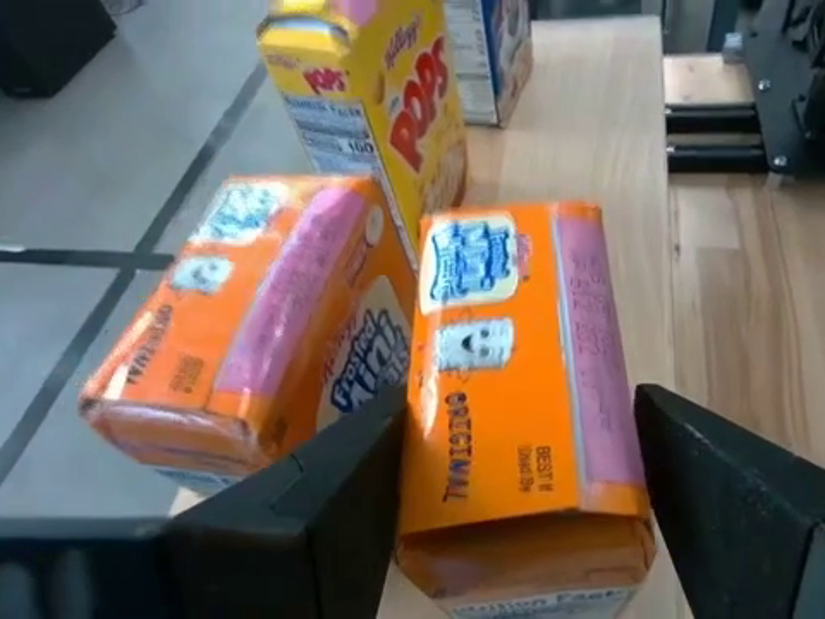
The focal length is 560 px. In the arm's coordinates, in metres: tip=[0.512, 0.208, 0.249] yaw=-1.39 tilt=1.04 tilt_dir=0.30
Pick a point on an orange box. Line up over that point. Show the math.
Orange box: at (528, 542)
Going straight down, the gripper lands at: (531, 411)
Gap right in the picture ≈ 0.000 m
Gap up in the picture ≈ -0.029 m
Picture right, in the arm's axes = (cos(yaw), sin(yaw)) = (cos(-1.39), sin(-1.39)) = (0.180, -0.984)
Picture up, in the arm's axes = (-sin(yaw), cos(yaw)) = (0.984, 0.180)
Move = gap right * picture right + gap up * picture up = 0.000 * (0.180, -0.984) + (-0.029) * (0.984, 0.180) = (-0.029, -0.005) m
Goal = tip + move = (0.512, 0.208) + (-0.029, -0.005) = (0.483, 0.203) m
Distance to move = sqrt((-0.029)^2 + (-0.005)^2) = 0.029 m
Lined up before moving (within 0.02 m)? 0.029 >= 0.02, so no
